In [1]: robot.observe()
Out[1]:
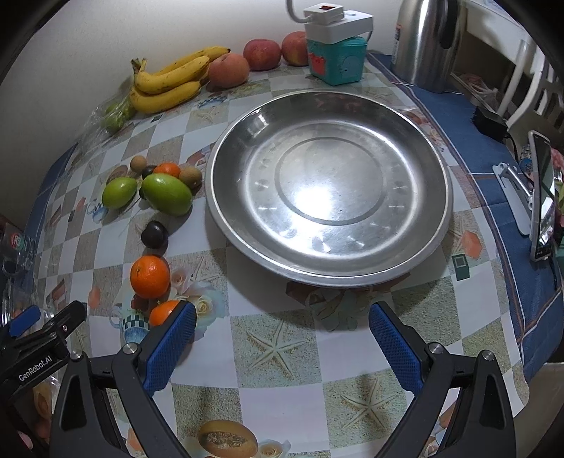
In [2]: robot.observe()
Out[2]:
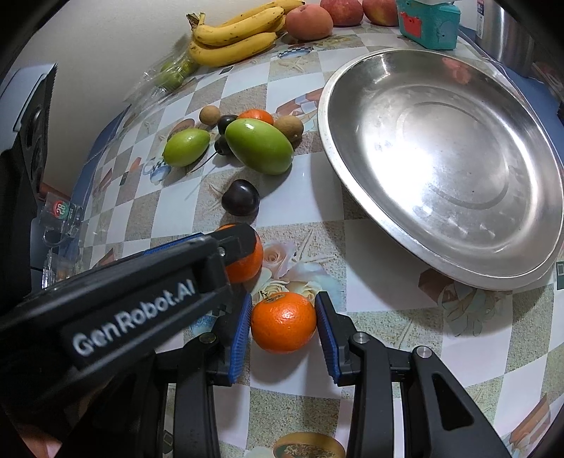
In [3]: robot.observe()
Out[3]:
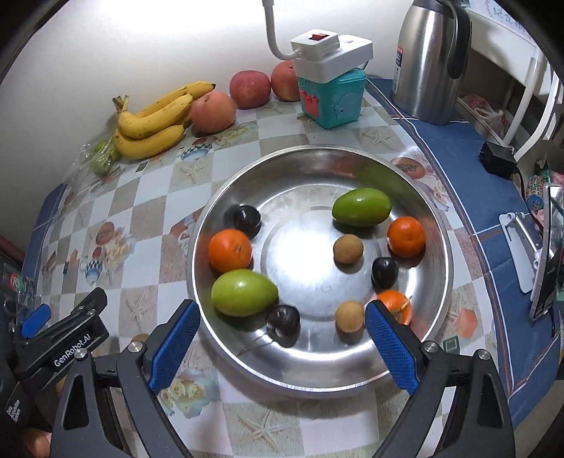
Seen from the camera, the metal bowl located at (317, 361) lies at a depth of 155 mm.
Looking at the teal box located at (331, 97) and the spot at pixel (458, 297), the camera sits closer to the spot at pixel (458, 297).
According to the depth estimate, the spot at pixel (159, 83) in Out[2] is 288 mm from the camera.
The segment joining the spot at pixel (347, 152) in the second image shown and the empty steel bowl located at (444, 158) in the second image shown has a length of 84 mm.
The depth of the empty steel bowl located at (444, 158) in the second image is 125 mm.
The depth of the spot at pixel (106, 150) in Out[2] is 359 mm.
